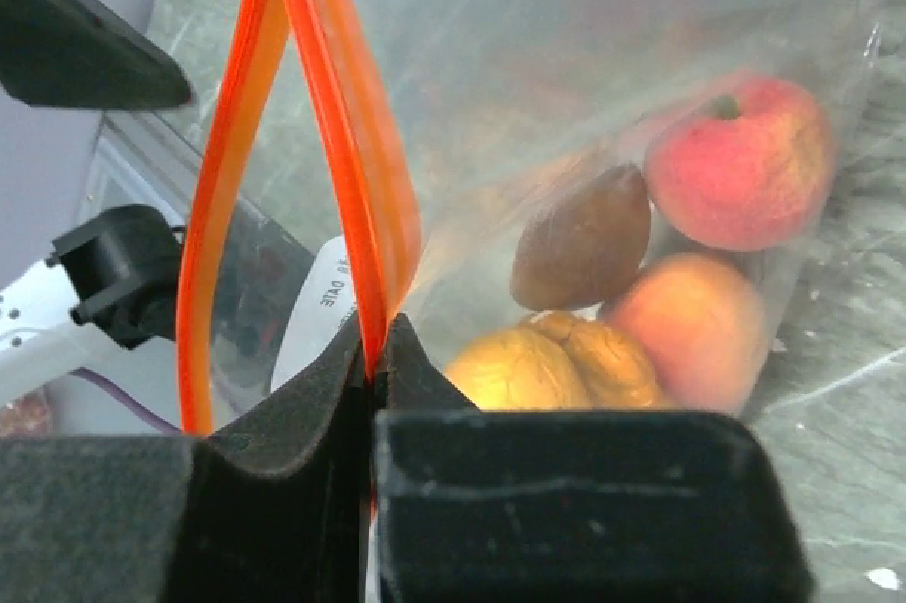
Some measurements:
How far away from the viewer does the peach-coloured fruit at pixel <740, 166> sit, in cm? The depth is 25.5 cm.
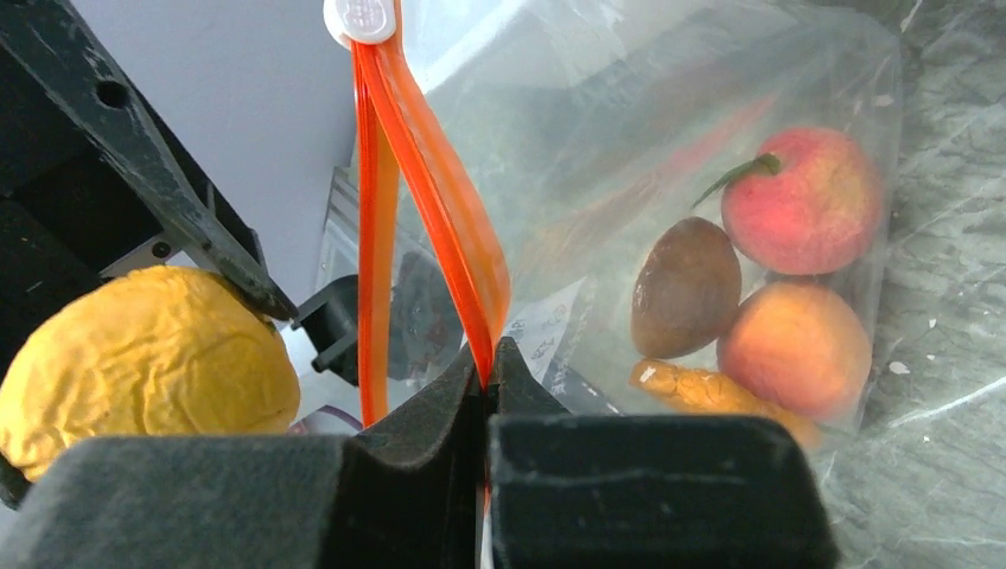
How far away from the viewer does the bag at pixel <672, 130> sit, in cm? The depth is 34.9 cm.
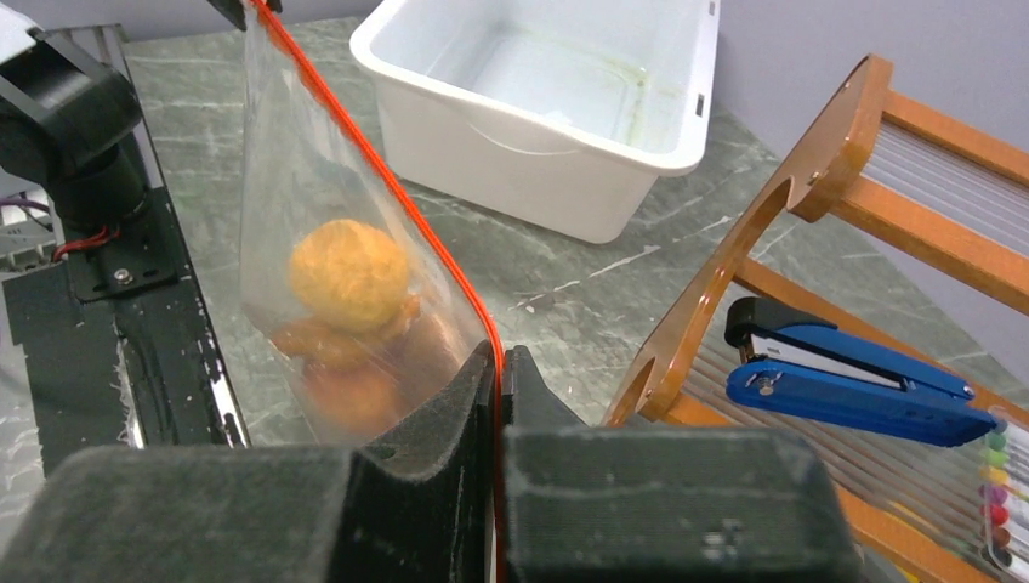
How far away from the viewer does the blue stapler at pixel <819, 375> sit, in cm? The depth is 27.6 cm.
